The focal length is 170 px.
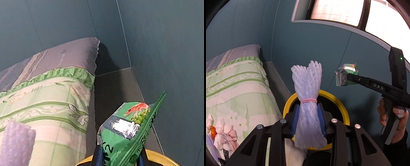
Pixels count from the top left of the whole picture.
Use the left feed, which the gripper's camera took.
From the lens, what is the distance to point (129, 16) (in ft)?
3.26

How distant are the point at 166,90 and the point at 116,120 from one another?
0.48m

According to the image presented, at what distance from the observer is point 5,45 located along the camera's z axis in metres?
1.65

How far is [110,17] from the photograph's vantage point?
1.57 metres

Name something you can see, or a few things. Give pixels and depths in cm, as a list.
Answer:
- green snack bag (130,137): 10.4 cm

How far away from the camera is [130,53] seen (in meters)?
1.60

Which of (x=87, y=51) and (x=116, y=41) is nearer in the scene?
(x=87, y=51)

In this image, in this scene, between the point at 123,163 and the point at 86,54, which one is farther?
the point at 86,54

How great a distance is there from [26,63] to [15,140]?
1.55m

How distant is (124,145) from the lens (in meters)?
0.10

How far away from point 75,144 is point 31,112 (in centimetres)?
23.1

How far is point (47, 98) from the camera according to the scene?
24.84 inches

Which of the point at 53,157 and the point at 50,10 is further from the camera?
the point at 50,10

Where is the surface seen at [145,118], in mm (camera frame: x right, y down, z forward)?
(29, 23, 108)

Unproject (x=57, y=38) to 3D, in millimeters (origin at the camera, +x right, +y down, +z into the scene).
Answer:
(-463, -475, 1657)

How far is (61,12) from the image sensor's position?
5.018 feet

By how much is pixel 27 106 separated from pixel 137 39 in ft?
2.26

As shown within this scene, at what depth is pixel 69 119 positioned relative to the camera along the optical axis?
535mm
